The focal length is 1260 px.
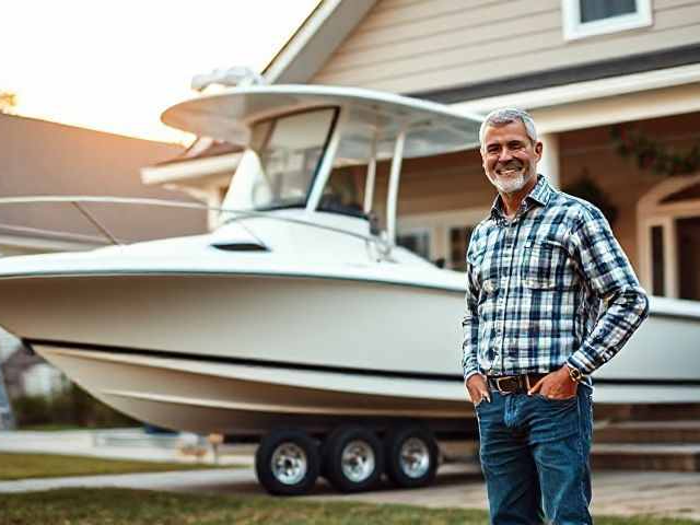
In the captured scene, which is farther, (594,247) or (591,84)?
(591,84)

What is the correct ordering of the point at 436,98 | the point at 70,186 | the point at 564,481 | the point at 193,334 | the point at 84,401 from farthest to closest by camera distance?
the point at 84,401
the point at 436,98
the point at 70,186
the point at 193,334
the point at 564,481

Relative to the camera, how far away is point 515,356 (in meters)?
3.72

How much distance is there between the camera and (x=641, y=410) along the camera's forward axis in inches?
495

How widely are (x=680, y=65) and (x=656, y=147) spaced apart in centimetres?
175

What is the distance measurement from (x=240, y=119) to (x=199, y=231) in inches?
107

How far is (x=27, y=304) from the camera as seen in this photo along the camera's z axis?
27.9ft

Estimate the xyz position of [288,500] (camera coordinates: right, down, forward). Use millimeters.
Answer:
(-427, 1643, 8691)

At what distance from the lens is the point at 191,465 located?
13272 mm

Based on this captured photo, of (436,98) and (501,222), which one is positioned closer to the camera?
(501,222)

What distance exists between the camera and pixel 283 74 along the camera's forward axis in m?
13.7

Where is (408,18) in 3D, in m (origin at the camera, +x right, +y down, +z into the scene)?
(0.61, -2.56, 13.14)

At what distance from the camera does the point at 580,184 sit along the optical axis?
14082 millimetres

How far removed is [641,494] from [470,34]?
5649 millimetres

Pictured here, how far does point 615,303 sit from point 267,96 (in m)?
6.47

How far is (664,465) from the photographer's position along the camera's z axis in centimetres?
1073

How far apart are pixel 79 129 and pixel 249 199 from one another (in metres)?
1.63

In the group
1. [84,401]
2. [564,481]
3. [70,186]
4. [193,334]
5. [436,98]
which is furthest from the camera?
[84,401]

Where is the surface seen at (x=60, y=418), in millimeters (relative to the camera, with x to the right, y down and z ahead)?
(-5420, 2921, 23665)

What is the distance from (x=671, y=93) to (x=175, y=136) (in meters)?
6.89

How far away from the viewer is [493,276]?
3841 mm

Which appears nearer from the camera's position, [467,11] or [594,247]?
[594,247]

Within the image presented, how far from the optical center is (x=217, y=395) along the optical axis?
9092mm
